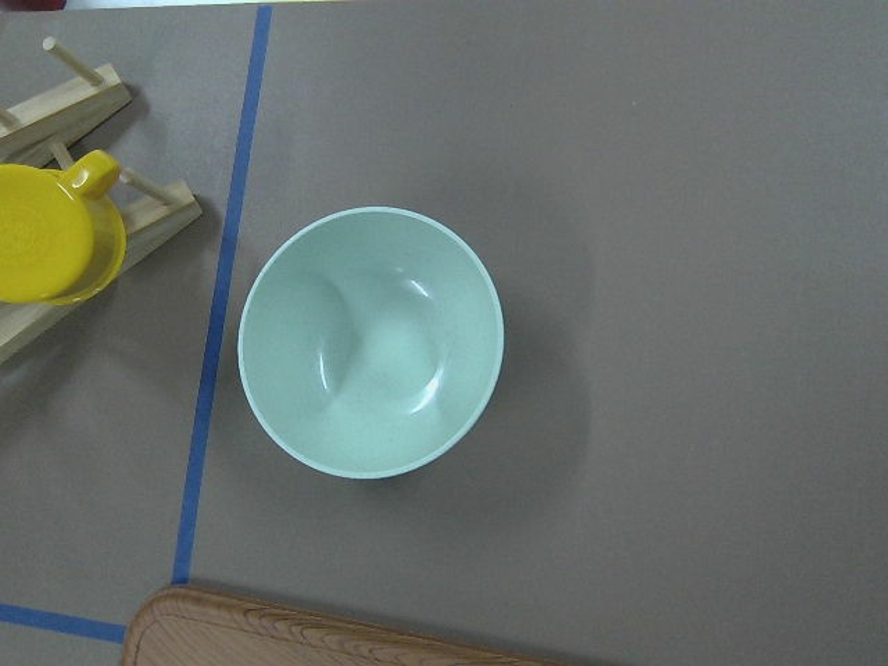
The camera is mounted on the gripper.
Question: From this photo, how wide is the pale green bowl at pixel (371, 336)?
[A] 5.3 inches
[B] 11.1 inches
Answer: A

